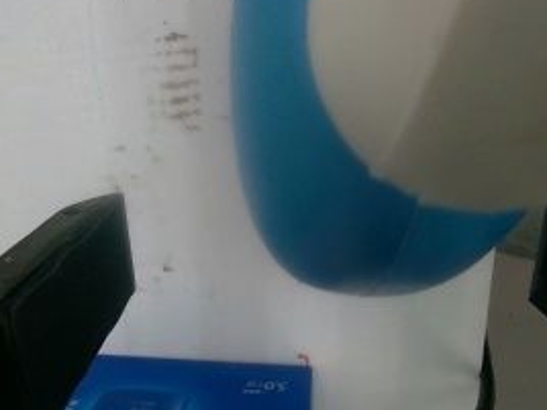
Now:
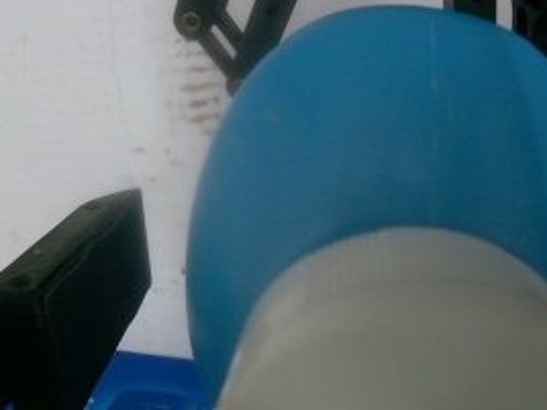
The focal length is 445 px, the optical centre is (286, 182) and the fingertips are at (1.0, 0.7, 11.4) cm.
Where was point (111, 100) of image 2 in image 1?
[90, 100]
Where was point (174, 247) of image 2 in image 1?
[156, 245]
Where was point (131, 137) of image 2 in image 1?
[111, 136]
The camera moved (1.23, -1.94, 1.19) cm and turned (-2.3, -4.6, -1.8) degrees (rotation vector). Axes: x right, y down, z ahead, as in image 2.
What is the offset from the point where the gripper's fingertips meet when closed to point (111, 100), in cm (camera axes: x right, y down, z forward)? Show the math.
Same point in image 1: (90, 100)
Lens distortion: small
With the camera's turn undone = (90, 100) rotated by (2.3, 4.6, 1.8) degrees = (133, 79)
Shift in x = 133 - 111 = 22 px
Pixels from centre = 133 - 286 = -153 px
Depth = (focal length * move right - pixels from centre * move ahead) / shift = (445 * 1.23 - (-153) * 1.19) / 22 = (547.35 - (-182.07)) / 22 = 729.42 / 22 = 33.2 cm
Right of the camera = (x - centre x) * depth / focal length = (111 - 286) * 33.2 / 445 = -13.1 cm
Down from the camera = (y - centre y) * depth / focal length = (100 - 182) * 33.2 / 445 = -6.1 cm
Offset = (right, down, depth) - fingertips = (-13.1, -6.1, 33.2) - (1.0, 0.7, 11.4) = (-14.1, -6.8, 21.8) cm
Between the fingers? no
